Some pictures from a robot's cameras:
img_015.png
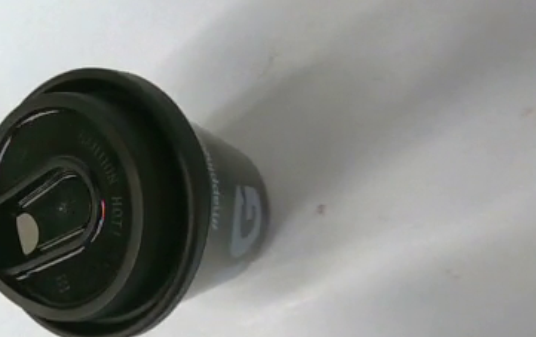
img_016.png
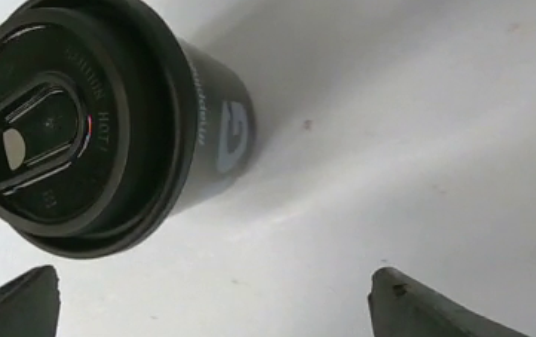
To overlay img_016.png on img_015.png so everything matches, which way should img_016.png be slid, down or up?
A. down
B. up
A

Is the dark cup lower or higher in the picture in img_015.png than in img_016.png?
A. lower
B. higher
A

